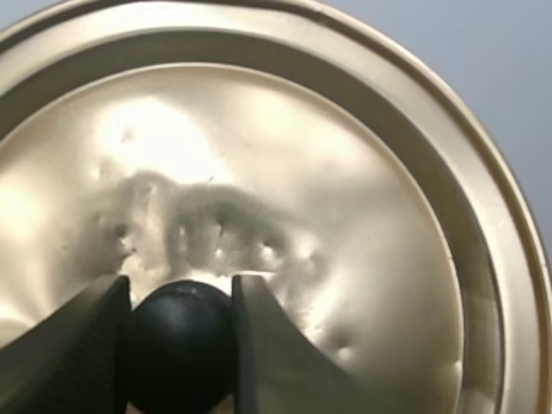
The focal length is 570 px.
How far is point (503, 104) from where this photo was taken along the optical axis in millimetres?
386

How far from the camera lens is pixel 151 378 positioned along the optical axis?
115 mm

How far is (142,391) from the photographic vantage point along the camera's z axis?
116 millimetres

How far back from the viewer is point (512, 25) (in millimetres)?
370

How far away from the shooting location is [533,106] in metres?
0.390

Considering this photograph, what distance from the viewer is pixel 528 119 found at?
1.292ft

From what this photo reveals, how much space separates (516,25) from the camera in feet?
1.214

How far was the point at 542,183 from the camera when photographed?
0.415m

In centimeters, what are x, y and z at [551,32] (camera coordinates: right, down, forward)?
(18.1, -11.6, 37.4)

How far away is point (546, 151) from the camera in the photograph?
15.99 inches

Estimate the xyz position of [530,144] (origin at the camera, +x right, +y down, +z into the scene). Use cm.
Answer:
(17.7, -4.5, 40.1)
